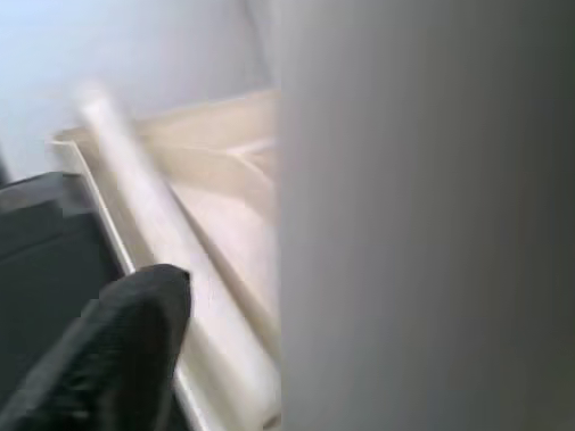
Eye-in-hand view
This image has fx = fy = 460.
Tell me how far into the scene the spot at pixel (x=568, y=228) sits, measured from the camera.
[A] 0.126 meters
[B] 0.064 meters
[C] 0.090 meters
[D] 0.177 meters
[C]
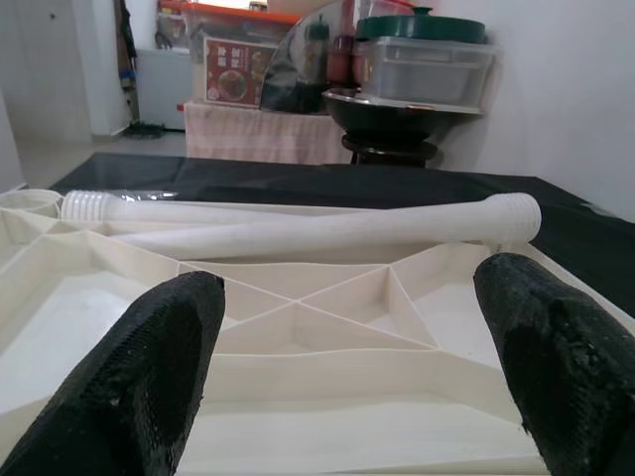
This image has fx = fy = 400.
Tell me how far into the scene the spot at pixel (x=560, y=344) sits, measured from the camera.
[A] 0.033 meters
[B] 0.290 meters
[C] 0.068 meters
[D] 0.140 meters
[C]
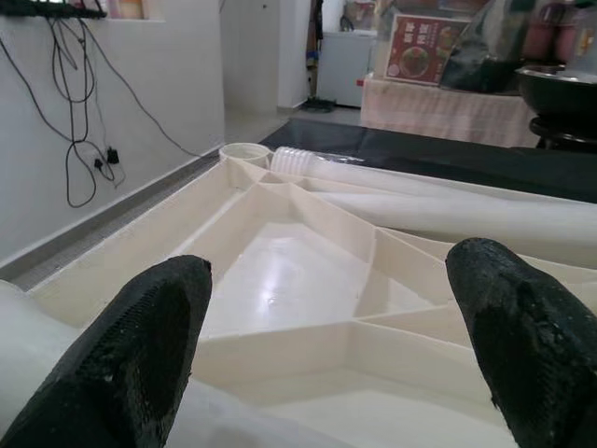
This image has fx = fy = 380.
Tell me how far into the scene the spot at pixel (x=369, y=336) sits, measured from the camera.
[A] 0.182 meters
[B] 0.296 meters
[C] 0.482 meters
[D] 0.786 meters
[A]
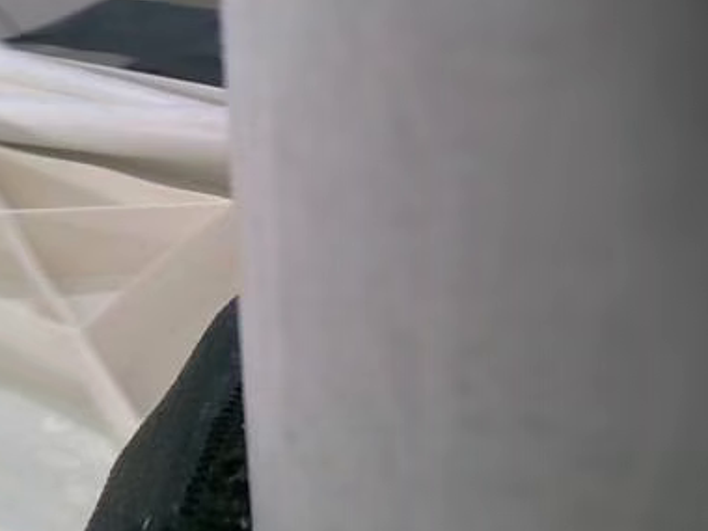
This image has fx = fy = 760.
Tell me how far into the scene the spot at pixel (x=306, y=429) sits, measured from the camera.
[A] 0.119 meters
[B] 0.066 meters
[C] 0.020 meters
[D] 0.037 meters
[B]
